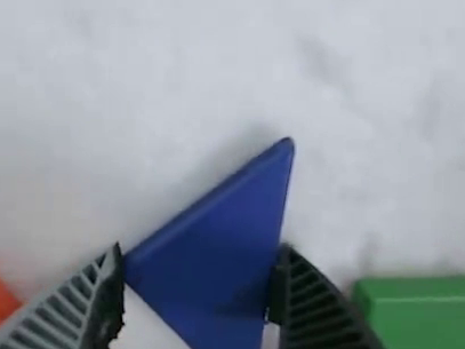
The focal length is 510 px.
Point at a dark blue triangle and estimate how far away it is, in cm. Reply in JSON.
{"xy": [200, 270], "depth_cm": 11.1}
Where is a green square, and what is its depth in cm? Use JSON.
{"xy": [449, 328], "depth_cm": 11.0}
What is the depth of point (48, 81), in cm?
10.2
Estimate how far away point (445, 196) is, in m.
0.107
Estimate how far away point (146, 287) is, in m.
0.113
